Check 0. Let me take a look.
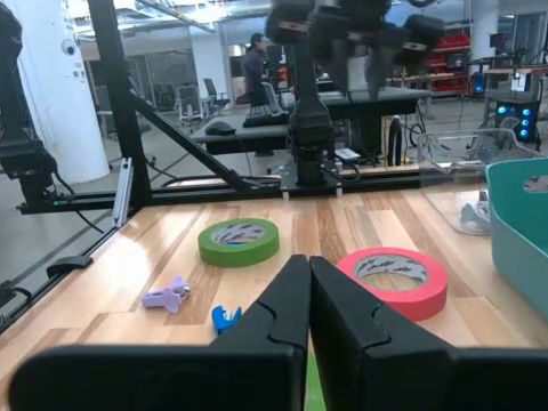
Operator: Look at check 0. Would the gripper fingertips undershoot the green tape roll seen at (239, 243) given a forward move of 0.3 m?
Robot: yes
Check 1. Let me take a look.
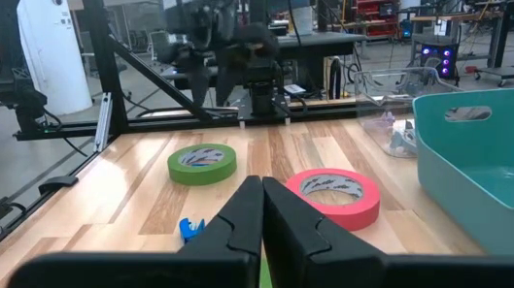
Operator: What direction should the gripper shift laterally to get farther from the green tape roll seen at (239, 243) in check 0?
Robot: right
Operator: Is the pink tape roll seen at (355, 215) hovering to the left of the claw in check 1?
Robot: no
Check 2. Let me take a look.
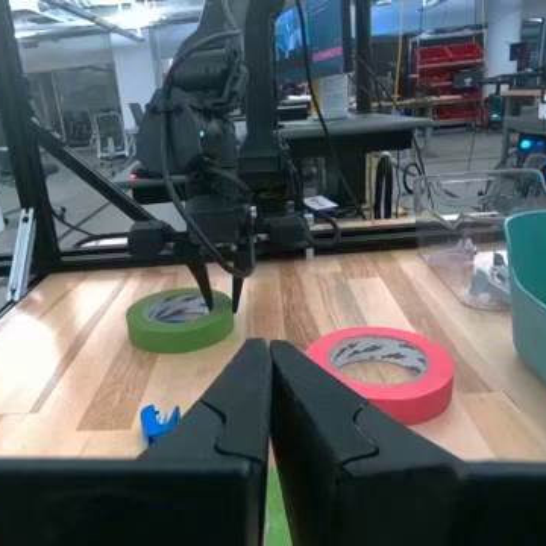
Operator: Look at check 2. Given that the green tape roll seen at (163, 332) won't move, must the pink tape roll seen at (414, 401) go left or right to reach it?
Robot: left
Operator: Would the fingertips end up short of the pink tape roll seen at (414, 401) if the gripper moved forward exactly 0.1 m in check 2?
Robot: yes
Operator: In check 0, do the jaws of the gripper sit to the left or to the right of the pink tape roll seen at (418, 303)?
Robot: left
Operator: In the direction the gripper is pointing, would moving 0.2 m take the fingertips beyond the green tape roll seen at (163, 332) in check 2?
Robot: no
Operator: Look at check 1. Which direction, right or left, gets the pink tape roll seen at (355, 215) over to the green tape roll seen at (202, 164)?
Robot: left
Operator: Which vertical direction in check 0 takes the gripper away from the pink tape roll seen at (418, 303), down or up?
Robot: up
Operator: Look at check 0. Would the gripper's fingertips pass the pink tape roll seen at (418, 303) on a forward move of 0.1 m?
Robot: no
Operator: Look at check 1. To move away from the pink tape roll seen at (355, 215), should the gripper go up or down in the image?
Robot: up
